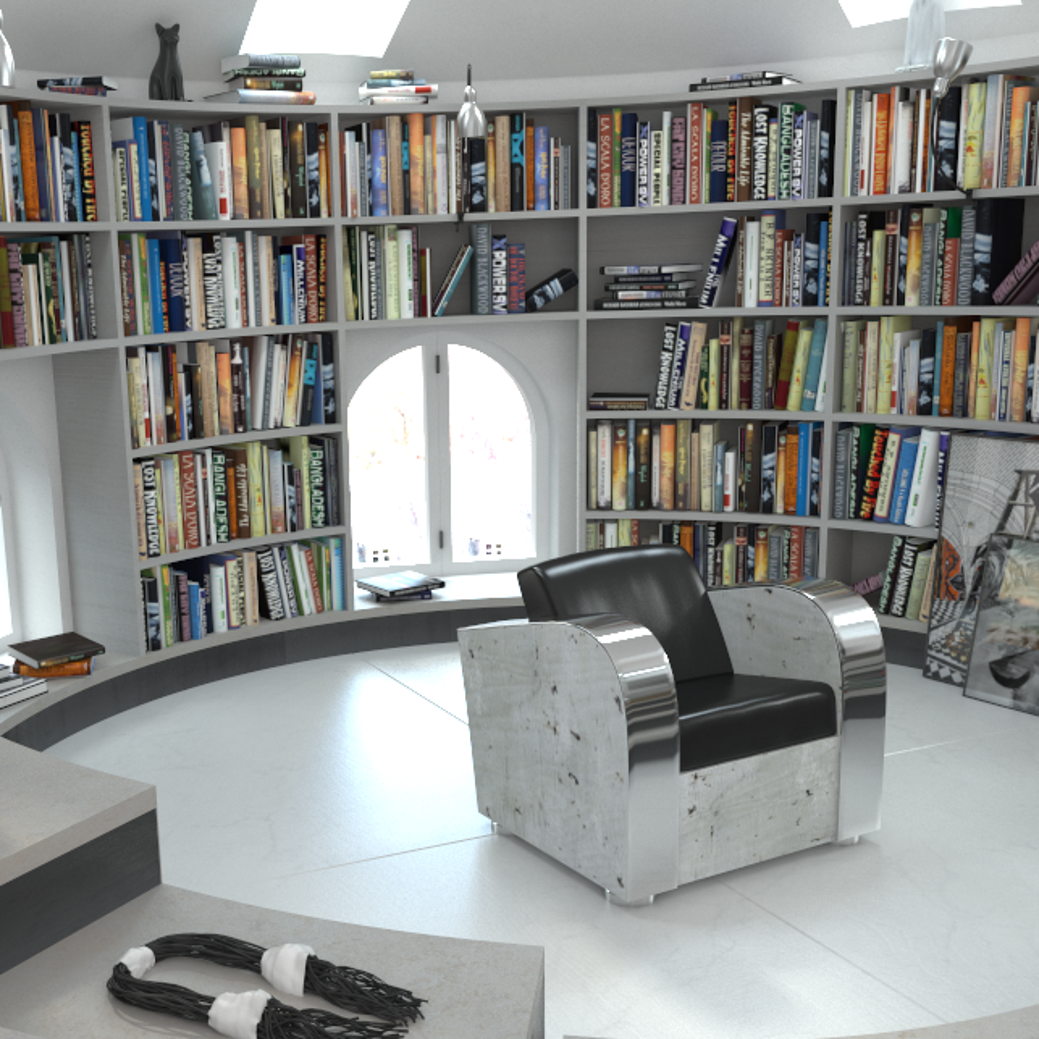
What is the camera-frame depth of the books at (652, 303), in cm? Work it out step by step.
Edges: (593, 303), (698, 301)
True size parallel to the image plane ~ 40.7 cm
Size in the image = sqrt((698 - 593)**2 + (303 - 301)**2) = 105 px
Focal length ~ 1430 px
Distance = focal length * true size / size in the image = 1430 * 40.7 / 105 = 554.3 cm
